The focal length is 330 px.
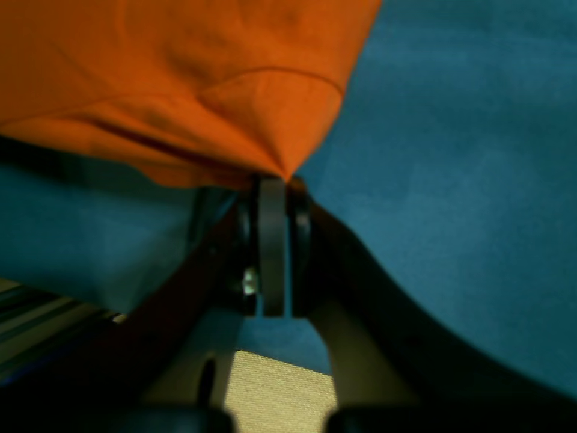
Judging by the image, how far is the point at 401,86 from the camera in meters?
0.145

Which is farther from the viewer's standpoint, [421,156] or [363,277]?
[421,156]

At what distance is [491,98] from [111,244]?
0.201 meters

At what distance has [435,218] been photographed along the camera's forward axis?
0.149 metres

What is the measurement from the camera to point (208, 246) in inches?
3.31

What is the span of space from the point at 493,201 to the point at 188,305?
0.136 m

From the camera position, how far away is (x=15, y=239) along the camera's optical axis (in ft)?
0.637

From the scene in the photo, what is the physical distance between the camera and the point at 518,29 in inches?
5.28

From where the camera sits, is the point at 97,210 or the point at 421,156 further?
the point at 97,210

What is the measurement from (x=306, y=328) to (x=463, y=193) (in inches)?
3.84

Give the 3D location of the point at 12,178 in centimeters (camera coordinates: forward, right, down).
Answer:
(18.9, -16.2, -2.2)

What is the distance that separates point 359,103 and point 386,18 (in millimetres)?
37

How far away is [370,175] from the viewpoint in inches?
5.96

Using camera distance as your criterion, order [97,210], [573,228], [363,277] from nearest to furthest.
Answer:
[363,277] < [573,228] < [97,210]

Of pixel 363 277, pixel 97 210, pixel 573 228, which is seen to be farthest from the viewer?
pixel 97 210

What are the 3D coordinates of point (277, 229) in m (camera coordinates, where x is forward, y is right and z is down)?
(0.095, -0.003, 0.004)

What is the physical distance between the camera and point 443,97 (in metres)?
0.142

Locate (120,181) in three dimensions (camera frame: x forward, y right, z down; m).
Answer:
(0.178, -0.092, -0.019)

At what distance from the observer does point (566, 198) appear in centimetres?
13.9

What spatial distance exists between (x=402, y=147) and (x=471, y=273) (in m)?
0.065

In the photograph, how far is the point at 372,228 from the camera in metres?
0.154

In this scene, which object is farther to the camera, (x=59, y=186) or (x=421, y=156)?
(x=59, y=186)

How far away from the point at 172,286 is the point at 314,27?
3.93 inches
